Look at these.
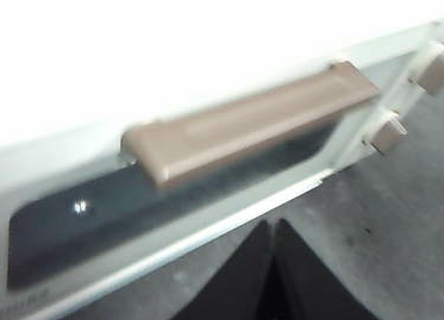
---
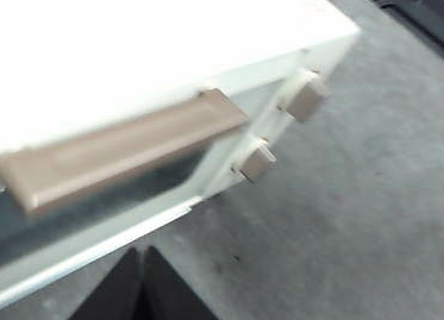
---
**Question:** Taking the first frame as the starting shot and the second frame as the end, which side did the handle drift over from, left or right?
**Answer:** right

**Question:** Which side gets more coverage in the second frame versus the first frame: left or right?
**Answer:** right

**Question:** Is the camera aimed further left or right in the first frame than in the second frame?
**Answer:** left

